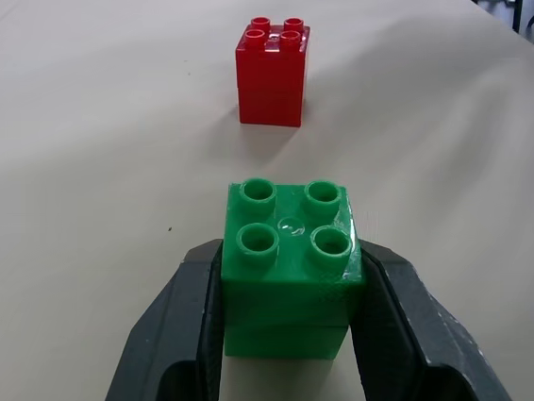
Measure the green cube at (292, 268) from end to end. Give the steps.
True span ≈ 4.5 cm
Edges: (291, 357), (294, 185)
Apparent span = sqrt((294 - 291)^2 + (357 - 185)^2) = 172 px
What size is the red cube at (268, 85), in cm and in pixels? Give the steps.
True span ≈ 4.9 cm
Edges: (266, 124), (273, 24)
Apparent span = sqrt((273 - 266)^2 + (124 - 24)^2) = 100 px
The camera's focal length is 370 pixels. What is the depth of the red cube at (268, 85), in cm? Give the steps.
Depth = focal length * true span / apparent span = 370 * 4.9 / 100 = 18.1 cm
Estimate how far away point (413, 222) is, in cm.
13.6
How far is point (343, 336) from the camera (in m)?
0.10
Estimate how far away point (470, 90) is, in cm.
20.7
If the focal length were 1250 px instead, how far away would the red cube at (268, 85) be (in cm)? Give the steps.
Depth = focal length * true span / apparent span = 1250 * 4.9 / 100 = 61.2 cm
